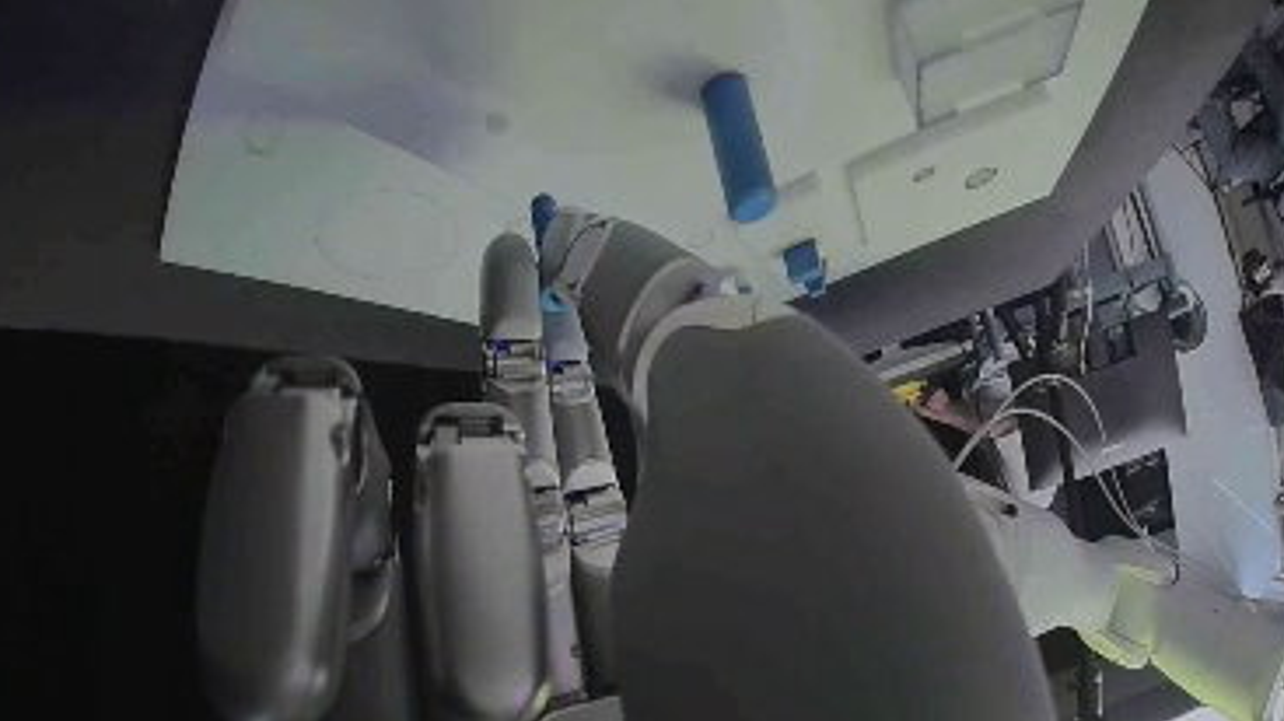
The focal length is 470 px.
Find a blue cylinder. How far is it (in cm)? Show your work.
Position in the image: (732, 117)
Opposite edges: (720, 75), (756, 218)
Span in the image = √((756 - 720)² + (218 - 75)²) = 147 px
Real span ≈ 4.5 cm
Distance from the camera = focal length · real span / span in the image = 470 · 4.5 / 147 = 14.4 cm
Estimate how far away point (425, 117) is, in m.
0.129
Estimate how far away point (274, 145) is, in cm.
11.5
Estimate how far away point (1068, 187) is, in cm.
28.9
